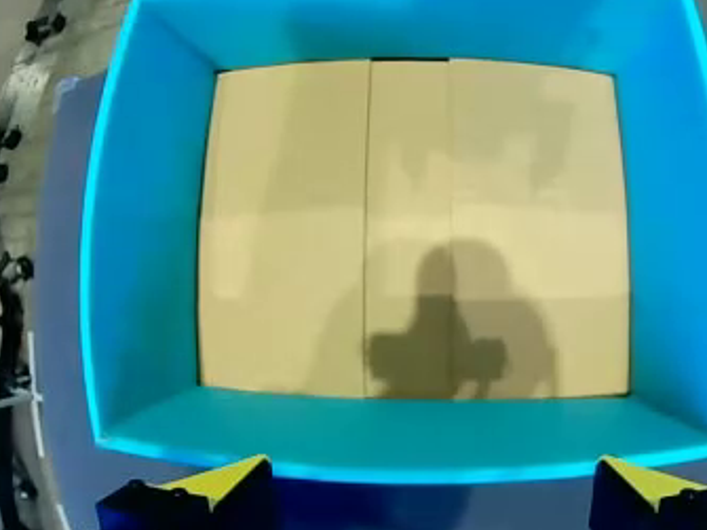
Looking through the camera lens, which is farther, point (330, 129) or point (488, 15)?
point (330, 129)

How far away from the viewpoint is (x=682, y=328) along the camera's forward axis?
22.2 cm

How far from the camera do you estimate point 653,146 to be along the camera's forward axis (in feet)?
0.849

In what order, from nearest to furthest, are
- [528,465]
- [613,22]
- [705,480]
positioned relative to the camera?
[528,465] < [613,22] < [705,480]

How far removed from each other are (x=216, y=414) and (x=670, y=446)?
0.282 meters

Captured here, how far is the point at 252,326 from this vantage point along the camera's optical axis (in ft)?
1.168

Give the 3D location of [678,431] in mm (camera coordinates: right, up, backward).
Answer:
(184, -96, -194)

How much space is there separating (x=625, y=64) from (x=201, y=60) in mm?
357

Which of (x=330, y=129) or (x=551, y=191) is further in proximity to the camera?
(x=330, y=129)

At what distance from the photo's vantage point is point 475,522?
0.316m

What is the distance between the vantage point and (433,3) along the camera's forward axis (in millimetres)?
269

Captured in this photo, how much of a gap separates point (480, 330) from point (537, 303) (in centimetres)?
4.9

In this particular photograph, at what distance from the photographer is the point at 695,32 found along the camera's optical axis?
0.599 feet

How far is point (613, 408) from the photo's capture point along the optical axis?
0.263m

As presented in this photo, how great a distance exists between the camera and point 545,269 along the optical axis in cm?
31.8

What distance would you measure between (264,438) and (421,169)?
224 millimetres

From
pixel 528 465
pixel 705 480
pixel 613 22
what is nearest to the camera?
pixel 528 465

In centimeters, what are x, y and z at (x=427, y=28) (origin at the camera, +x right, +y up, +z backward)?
(4.8, 18.0, -30.2)

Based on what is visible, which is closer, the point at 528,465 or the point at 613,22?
the point at 528,465

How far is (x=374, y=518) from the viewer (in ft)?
1.087

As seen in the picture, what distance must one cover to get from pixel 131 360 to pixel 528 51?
1.225ft

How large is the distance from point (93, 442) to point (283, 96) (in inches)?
15.23

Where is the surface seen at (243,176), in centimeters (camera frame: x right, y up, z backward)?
(-9.4, 7.4, -36.5)
